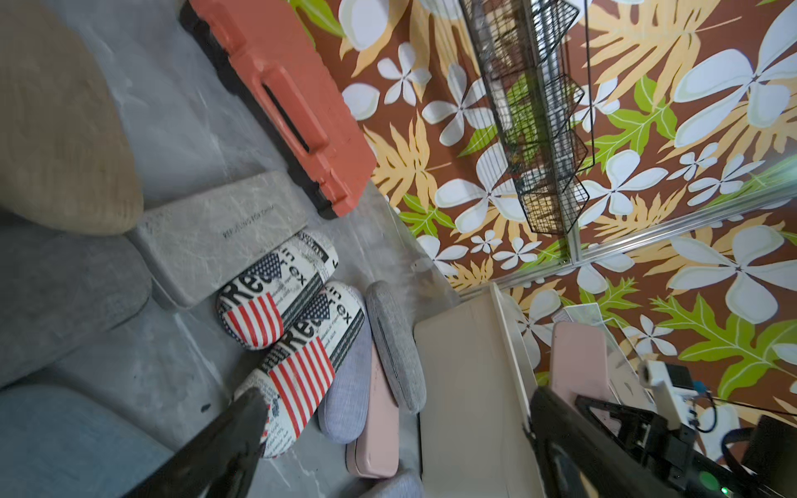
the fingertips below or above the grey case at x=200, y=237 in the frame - Below.
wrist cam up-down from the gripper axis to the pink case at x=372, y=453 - 23 cm down.
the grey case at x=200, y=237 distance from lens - 21 cm.
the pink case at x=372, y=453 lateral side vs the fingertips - Left.
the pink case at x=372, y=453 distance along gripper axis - 11 cm.
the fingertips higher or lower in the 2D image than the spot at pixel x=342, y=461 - Higher.
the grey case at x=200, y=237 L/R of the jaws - Left.
